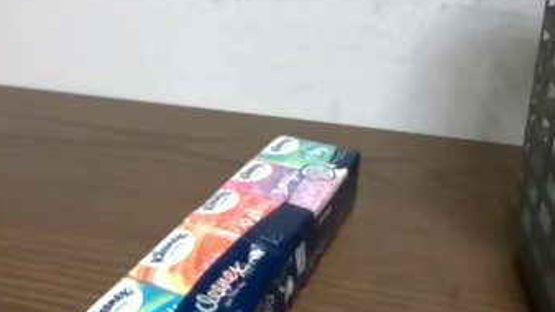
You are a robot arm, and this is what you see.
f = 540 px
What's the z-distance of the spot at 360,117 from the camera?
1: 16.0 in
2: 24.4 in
2: 24.4 in
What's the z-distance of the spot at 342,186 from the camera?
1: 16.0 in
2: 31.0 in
1: 16.0 in
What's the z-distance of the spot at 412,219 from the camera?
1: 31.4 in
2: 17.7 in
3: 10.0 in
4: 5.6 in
2: 17.7 in
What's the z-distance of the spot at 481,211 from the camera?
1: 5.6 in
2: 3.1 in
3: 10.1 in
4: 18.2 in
4: 18.2 in
